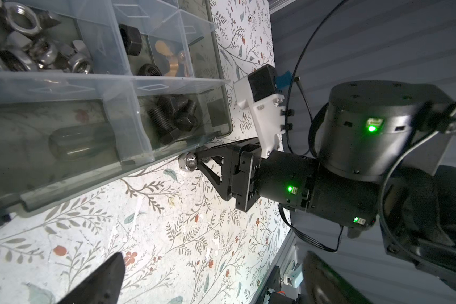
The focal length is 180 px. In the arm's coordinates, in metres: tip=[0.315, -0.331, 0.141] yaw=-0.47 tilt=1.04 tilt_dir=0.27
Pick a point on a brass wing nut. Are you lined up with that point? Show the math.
Brass wing nut: pixel (172, 58)
Where the gripper would land if lowered straight down: (107, 230)
Offset right in the image ≈ 0.042 m
Offset up in the image ≈ 0.176 m
Image right, in the arm's axes = (cos(yaw), sin(yaw)) = (cos(-0.47), sin(-0.47)) = (0.892, -0.453)
Image up, in the arm's axes = (-sin(yaw), cos(yaw)) = (0.453, 0.892)
Move = offset right × image right + offset up × image up = 0.042 × (0.892, -0.453) + 0.176 × (0.453, 0.892) = (0.117, 0.138) m
New position = tip + move = (0.315, -0.331) + (0.117, 0.138) = (0.432, -0.193) m
Length of the move = √(0.117² + 0.138²) = 0.181 m
Lined up (within 0.02 m)? 0.181 ≥ 0.02, so no
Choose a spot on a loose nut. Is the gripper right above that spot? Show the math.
Loose nut: pixel (189, 163)
Where the gripper would land if lowered straight down: (107, 230)
Offset right in the image ≈ 0.097 m
Offset up in the image ≈ 0.069 m
Image right, in the arm's axes = (cos(yaw), sin(yaw)) = (cos(-0.47), sin(-0.47)) = (0.892, -0.453)
Image up, in the arm's axes = (-sin(yaw), cos(yaw)) = (0.453, 0.892)
Move = offset right × image right + offset up × image up = 0.097 × (0.892, -0.453) + 0.069 × (0.453, 0.892) = (0.118, 0.018) m
New position = tip + move = (0.315, -0.331) + (0.118, 0.018) = (0.433, -0.313) m
Length of the move = √(0.118² + 0.018²) = 0.119 m
Lined up (within 0.02 m)? 0.119 ≥ 0.02, so no
